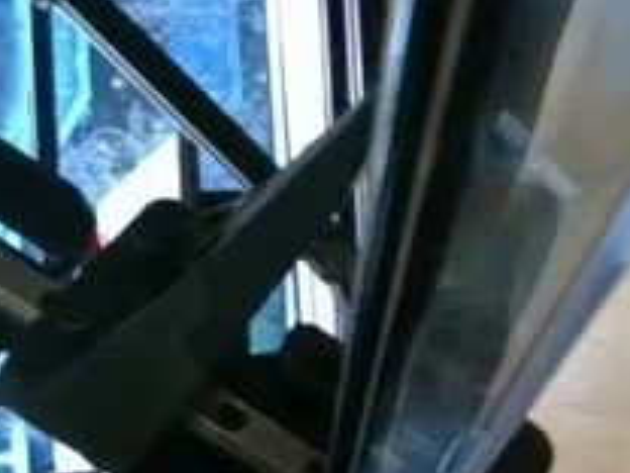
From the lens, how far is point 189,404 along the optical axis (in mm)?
178

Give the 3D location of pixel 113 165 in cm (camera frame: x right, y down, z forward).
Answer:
(-65.1, -22.3, 318.1)

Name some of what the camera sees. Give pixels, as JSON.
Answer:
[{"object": "jewel case", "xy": [425, 377]}]

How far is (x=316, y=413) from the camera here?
0.626ft

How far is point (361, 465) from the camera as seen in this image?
7.6 cm

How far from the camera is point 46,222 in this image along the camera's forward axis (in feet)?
0.677

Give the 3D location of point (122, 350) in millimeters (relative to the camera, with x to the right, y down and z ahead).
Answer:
(-35, 21, 174)

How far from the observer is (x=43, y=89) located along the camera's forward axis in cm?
315.6

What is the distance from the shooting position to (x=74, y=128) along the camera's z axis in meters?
3.158

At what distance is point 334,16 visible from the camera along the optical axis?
63.6cm

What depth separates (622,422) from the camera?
39.8 centimetres
